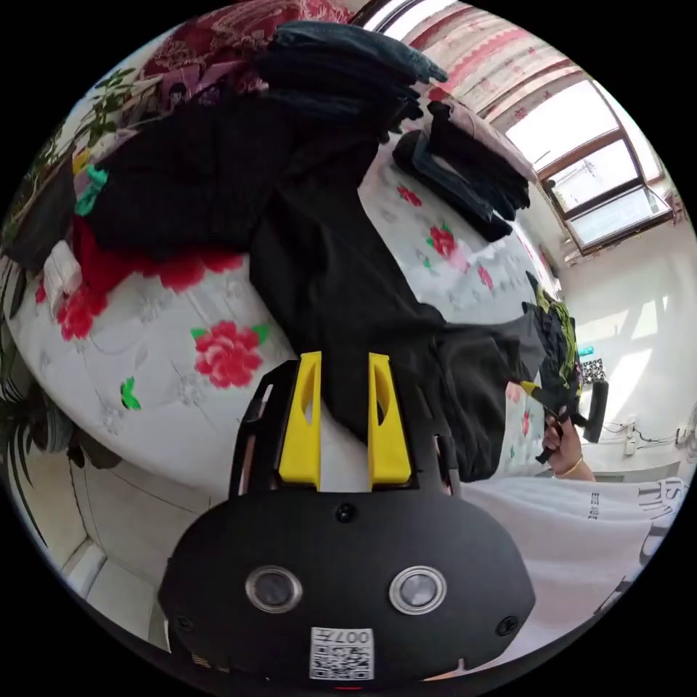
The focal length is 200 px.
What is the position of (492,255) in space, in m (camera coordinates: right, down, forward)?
(0.543, -0.381, 0.629)

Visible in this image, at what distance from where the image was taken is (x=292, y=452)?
0.067 m

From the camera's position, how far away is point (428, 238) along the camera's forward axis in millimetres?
444

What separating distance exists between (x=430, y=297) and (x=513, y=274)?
27.13 inches

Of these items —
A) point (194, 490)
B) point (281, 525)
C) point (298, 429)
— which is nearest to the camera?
point (281, 525)

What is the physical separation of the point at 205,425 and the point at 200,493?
83 millimetres

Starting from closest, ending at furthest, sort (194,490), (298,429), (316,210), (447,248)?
(298,429) → (194,490) → (316,210) → (447,248)

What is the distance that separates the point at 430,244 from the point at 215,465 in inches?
22.96

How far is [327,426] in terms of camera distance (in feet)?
0.803

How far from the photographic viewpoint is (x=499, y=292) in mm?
561

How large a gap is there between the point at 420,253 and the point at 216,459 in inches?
20.13

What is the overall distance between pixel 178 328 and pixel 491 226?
3.130ft

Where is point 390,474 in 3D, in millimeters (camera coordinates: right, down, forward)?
(13, 40, 61)

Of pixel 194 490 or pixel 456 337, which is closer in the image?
pixel 194 490

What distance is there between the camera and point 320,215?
0.989ft

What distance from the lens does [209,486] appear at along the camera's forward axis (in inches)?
6.51

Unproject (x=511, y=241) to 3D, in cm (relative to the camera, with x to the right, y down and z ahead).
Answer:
(94.0, -66.7, 87.8)

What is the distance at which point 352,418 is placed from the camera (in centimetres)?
24.4

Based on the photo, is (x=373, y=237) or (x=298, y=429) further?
(x=373, y=237)

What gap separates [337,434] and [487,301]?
1.781ft

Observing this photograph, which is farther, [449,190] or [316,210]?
[449,190]

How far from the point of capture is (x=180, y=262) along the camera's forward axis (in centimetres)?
20.2

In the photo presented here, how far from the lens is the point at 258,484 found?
5.5 centimetres
